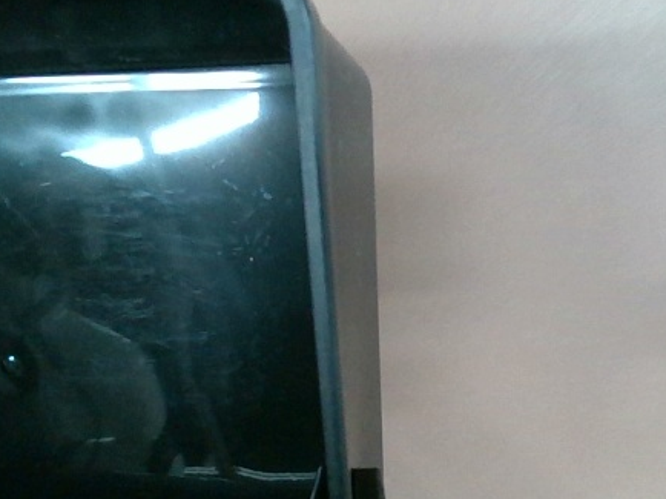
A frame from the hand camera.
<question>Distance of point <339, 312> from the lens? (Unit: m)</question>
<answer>0.109</answer>
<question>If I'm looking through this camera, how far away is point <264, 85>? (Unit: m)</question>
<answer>0.199</answer>
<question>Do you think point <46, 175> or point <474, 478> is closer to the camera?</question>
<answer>point <46, 175></answer>
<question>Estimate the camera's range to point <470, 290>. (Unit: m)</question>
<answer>0.280</answer>
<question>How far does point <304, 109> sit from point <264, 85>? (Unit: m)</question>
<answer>0.110</answer>
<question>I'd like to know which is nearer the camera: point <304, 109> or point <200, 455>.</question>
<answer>point <304, 109></answer>
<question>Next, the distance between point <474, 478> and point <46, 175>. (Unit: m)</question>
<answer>0.243</answer>
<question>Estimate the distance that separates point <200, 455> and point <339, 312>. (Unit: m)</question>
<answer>0.161</answer>
